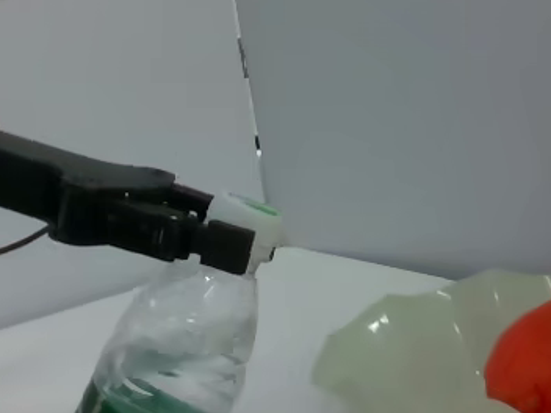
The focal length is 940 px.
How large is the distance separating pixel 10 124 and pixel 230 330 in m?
0.550

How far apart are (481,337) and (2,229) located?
18.84 inches

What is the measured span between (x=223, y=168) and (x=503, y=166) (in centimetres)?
33.9

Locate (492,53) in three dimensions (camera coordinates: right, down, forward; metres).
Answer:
(0.167, -0.118, 0.735)

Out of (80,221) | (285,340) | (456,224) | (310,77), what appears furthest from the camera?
(310,77)

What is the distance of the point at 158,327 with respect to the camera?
0.381 metres

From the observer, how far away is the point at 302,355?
685mm

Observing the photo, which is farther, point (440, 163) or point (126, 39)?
point (126, 39)

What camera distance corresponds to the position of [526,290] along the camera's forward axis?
1.939 ft

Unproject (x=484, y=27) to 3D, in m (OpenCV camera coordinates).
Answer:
(0.162, -0.139, 0.736)

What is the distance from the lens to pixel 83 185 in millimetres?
394

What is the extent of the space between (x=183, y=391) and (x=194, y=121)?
628 mm

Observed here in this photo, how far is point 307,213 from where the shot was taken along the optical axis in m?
0.988

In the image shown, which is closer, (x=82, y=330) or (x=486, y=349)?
(x=486, y=349)

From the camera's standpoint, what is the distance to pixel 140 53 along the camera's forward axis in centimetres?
93.8

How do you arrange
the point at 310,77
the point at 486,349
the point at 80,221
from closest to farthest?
1. the point at 80,221
2. the point at 486,349
3. the point at 310,77

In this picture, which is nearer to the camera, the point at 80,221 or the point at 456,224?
the point at 80,221

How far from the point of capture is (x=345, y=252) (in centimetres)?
95.2

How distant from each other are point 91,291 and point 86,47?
238mm

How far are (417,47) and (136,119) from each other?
0.299 metres

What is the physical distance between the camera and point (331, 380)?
50.1 centimetres

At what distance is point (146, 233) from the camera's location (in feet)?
1.303

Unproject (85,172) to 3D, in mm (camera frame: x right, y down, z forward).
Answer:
(-81, -14, 402)
